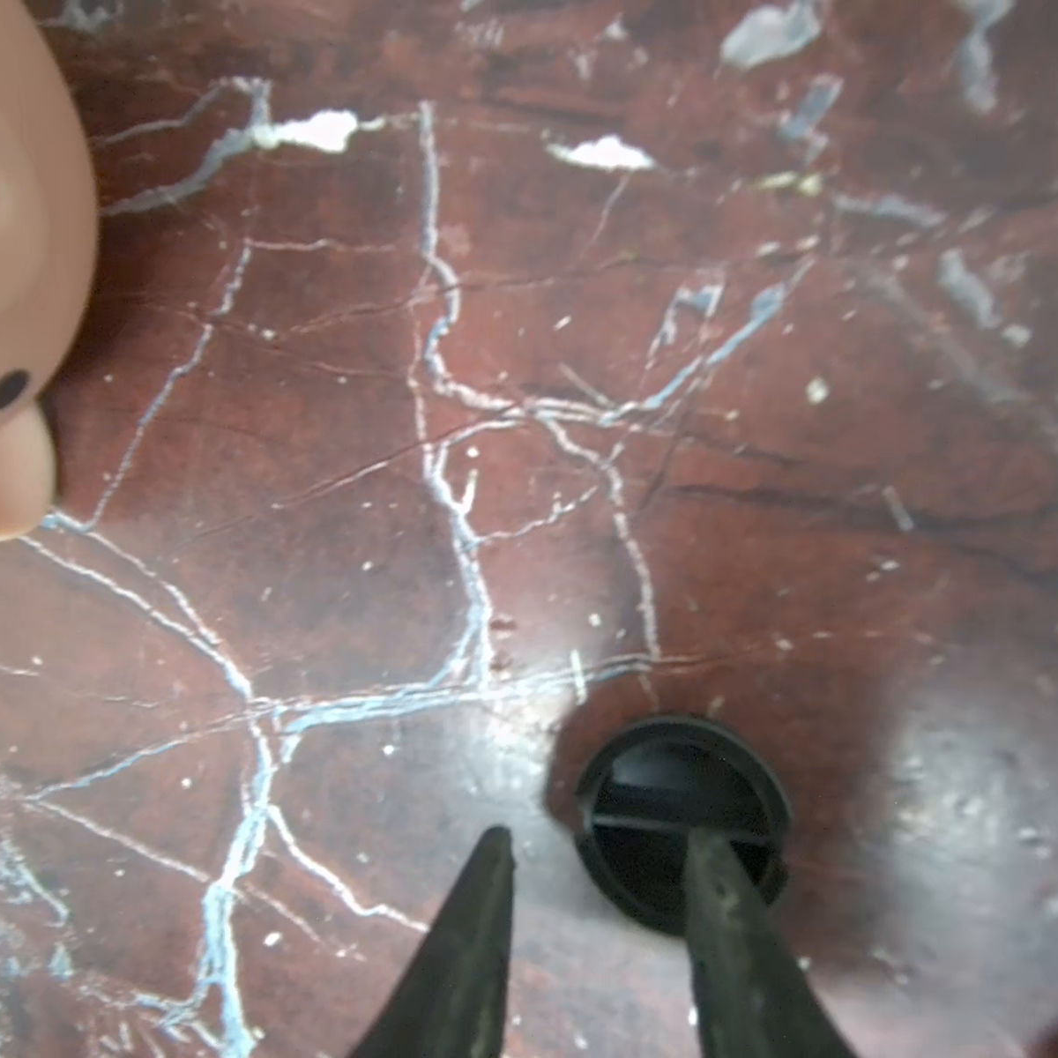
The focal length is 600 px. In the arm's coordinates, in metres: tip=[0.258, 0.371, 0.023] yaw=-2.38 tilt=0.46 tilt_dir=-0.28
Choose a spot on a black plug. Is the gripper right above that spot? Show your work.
Black plug: pixel (681, 778)
Spot straight below the gripper: (611, 831)
Error right in the picture ≈ 0.012 m
Error up in the picture ≈ 0.009 m
Picture right, in the arm's axes = (cos(yaw), sin(yaw)) = (cos(-2.38), sin(-2.38)) = (-0.724, -0.690)
Picture up, in the arm's axes = (-sin(yaw), cos(yaw)) = (0.690, -0.724)
Move = error right · picture right + error up · picture up = 0.012 · (-0.724, -0.690) + 0.009 · (0.690, -0.724) = (-0.002, -0.015) m
Target = tip + move = (0.258, 0.371) + (-0.002, -0.015) = (0.256, 0.356) m
Length of the move = √((-0.002)² + (-0.015)²) = 0.015 m
Lined up (within 0.02 m)? 0.015 < 0.02, so yes
